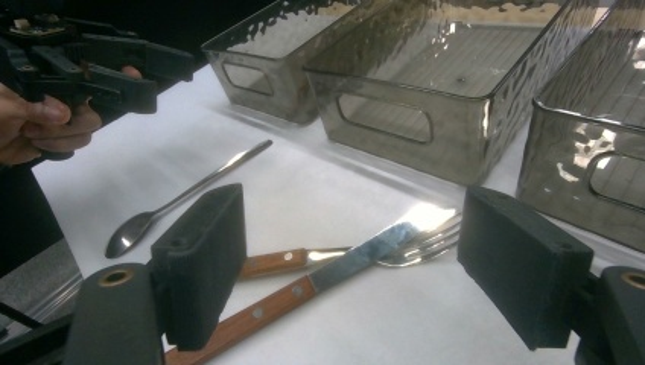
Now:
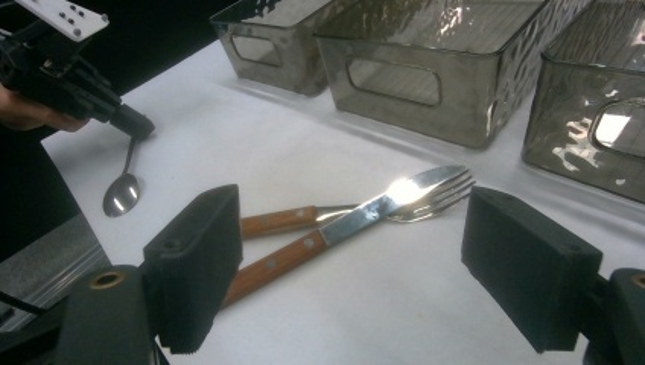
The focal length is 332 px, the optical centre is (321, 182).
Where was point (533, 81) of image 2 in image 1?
[526, 116]
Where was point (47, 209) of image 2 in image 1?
[43, 226]
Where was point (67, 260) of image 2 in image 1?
[63, 278]
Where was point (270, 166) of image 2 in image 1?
[260, 201]
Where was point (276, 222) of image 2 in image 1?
[263, 266]
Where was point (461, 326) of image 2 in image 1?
out of view
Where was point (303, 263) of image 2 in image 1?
[291, 311]
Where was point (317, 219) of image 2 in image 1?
[306, 263]
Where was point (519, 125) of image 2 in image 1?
[513, 161]
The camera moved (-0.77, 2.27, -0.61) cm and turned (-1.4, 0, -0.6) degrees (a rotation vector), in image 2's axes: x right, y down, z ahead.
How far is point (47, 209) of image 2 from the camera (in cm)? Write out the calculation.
In image 1: (43, 226)
Lens distortion: small
With the camera's turn undone = (43, 226) rotated by (1.4, 0, 0.6) degrees = (43, 215)
Disparity in y = 215 - 209 = 6 px, too small to triangulate
Depth by eye ≈ 117.8 cm
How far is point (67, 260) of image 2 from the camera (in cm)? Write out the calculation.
In image 1: (63, 278)
Lens distortion: small
With the camera's turn undone = (63, 278) rotated by (1.4, 0, 0.6) degrees = (64, 267)
Disparity in y = 267 - 260 = 7 px, too small to triangulate
Depth by eye ≈ 122.0 cm
